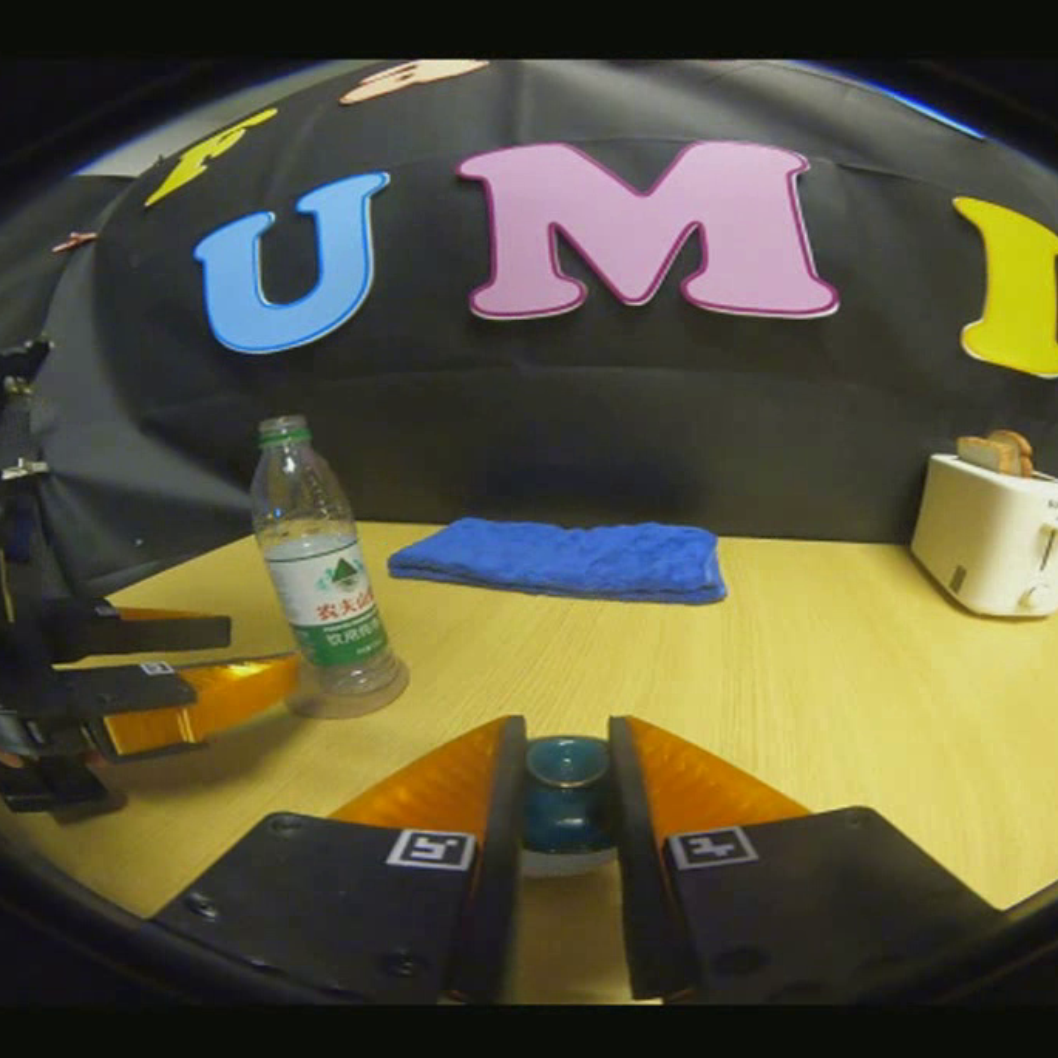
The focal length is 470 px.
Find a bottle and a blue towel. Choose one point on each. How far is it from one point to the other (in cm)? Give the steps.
Bottle: at (303, 519), depth: about 21.1 cm
Blue towel: at (618, 561), depth: about 46.8 cm
Difference in the image plane: about 19.0 cm
Depth difference = 46.8 - 21.1 = 25.7 cm
Distance = sqrt(difference in the image plane^2 + depth difference^2) = sqrt(19.0^2 + 25.7^2) = 32.0 cm
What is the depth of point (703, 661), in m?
0.32
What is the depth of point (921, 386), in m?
0.34
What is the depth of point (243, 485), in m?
0.63
